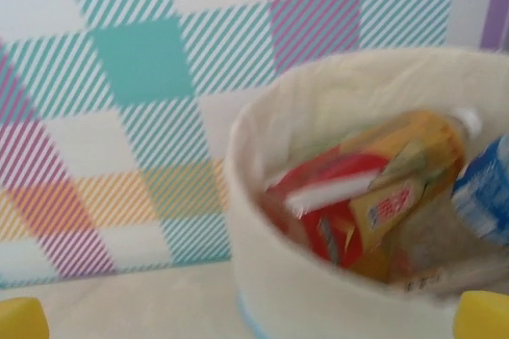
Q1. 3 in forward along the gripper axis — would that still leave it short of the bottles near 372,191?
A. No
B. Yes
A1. B.

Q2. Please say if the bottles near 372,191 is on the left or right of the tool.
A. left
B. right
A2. B.

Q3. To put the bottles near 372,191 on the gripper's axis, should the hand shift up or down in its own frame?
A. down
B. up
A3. A.

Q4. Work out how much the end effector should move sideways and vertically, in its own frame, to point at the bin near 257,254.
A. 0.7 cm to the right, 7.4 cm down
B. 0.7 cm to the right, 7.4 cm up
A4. A.

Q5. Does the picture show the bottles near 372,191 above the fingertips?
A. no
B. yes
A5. B.

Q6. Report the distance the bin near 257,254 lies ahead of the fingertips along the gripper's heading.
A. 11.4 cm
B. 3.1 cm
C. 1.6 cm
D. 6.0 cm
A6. A.

